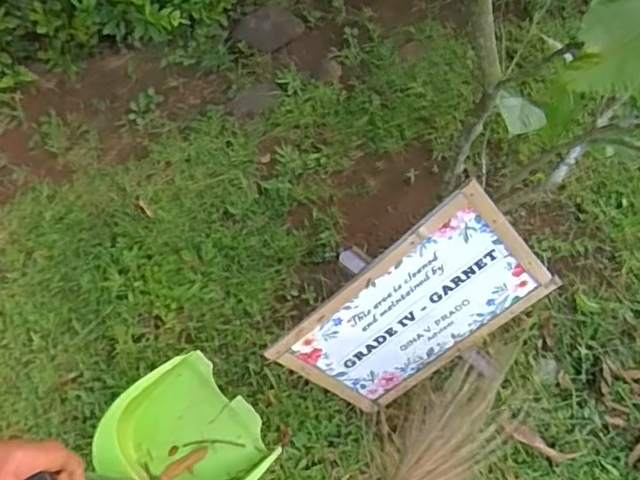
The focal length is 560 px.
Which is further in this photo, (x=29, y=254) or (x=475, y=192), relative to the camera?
(x=29, y=254)

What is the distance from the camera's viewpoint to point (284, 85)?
1.602 meters

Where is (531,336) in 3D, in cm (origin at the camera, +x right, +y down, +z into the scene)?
(47.3, 21.6, 124.6)

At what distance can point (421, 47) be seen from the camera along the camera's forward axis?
5.892 ft

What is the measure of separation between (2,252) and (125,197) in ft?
1.071

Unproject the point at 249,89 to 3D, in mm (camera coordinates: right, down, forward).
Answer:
(-204, -433, 1606)

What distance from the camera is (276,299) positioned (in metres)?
1.321

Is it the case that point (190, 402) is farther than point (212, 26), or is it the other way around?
point (212, 26)

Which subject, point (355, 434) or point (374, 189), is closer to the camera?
point (355, 434)

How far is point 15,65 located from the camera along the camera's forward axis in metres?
1.526

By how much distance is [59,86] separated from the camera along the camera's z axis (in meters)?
1.599

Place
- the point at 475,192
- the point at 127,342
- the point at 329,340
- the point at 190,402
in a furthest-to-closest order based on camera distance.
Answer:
the point at 127,342 > the point at 190,402 > the point at 329,340 > the point at 475,192

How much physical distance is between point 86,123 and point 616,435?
1.534 m

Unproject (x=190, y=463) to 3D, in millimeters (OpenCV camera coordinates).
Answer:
(-256, 441, 1097)

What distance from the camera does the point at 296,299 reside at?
51.89 inches

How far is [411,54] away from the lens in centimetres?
181.1

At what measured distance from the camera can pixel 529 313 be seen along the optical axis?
1265 mm

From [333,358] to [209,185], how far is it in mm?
636

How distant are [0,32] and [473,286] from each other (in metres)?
1.374

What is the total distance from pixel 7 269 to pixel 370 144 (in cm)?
98.5

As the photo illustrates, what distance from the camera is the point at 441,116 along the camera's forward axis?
161.1 centimetres

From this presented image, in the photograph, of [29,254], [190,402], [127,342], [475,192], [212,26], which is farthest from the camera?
[212,26]

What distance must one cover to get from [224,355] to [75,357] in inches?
13.24
